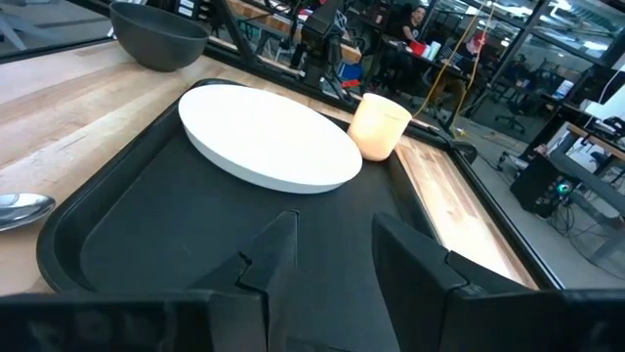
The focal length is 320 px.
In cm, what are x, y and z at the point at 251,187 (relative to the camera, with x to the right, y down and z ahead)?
(-6.7, 1.3, 36.5)

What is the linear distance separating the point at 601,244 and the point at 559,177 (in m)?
0.670

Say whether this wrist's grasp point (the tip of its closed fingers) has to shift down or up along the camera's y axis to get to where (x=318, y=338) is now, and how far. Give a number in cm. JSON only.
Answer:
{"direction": "down", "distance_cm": 10.5}

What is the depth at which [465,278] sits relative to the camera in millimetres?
64

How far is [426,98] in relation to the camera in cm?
385.0

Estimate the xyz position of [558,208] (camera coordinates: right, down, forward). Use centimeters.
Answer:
(242.2, 32.2, 307.9)

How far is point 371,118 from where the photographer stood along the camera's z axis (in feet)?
1.702

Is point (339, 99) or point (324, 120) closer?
point (324, 120)

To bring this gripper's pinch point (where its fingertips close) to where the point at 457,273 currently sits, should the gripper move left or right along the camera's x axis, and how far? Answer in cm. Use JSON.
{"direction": "right", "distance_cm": 2.0}

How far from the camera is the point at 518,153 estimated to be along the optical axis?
13.493 ft

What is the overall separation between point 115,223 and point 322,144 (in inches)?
12.54

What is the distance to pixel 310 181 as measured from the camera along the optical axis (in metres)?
0.373

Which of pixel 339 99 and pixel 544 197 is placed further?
pixel 544 197

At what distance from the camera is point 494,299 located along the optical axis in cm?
5.0

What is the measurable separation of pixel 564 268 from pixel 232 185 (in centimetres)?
289.3

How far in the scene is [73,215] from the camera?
23.0 cm

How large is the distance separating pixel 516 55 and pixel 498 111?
2.271ft

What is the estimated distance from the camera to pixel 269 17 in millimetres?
1671

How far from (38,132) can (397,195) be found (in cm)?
44.2

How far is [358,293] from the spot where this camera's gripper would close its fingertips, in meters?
0.208

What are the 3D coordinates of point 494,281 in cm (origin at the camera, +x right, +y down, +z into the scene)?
(3.7, 2.1, 6.3)

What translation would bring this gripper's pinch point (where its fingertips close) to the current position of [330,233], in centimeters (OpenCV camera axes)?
(1.2, 4.4, 24.2)

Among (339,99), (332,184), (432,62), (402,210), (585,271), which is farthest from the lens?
(432,62)

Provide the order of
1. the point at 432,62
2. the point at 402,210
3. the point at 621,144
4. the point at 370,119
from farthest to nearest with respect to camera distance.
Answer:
the point at 432,62 → the point at 621,144 → the point at 370,119 → the point at 402,210

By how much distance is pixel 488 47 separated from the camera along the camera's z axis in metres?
3.767
